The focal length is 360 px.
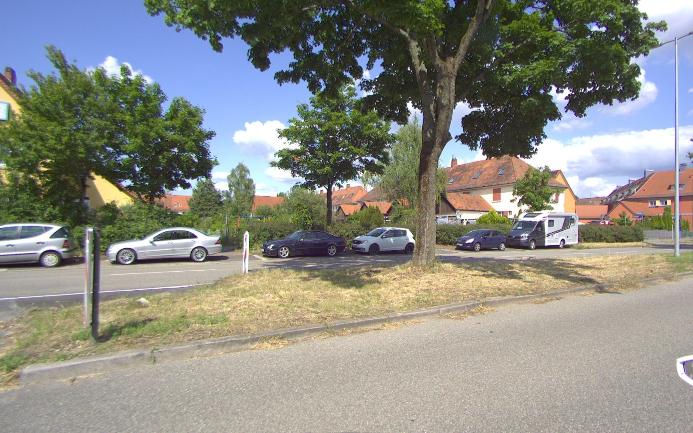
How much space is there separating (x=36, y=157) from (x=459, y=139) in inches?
685

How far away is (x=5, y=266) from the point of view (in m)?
12.5

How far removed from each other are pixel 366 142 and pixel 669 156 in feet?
52.5

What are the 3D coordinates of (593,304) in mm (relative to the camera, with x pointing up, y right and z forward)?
(-1492, 4488, 6514)

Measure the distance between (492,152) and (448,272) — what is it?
5.47 metres

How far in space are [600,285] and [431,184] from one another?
4.54 meters

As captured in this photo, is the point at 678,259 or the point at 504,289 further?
the point at 678,259

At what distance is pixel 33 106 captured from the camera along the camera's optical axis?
48.2 ft

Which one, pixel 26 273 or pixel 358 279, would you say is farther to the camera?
pixel 26 273

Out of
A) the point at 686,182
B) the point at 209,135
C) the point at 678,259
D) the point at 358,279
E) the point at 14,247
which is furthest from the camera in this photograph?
the point at 686,182

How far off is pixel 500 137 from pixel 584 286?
474cm

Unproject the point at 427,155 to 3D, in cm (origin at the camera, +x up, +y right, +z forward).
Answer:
(152, 195, 884)

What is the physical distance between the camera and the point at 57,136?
568 inches

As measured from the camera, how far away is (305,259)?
15.0m

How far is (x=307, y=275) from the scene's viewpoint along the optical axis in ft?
26.7

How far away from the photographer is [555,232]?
1125 inches

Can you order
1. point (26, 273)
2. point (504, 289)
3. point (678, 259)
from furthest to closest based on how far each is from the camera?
1. point (678, 259)
2. point (26, 273)
3. point (504, 289)

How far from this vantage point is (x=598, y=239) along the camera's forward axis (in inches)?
1341

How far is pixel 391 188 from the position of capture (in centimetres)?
3691

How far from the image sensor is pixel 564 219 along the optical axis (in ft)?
95.9

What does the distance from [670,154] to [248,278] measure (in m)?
20.1

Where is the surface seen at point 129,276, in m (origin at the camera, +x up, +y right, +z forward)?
(-1.46, -5.75, 9.32)

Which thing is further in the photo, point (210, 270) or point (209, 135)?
point (209, 135)
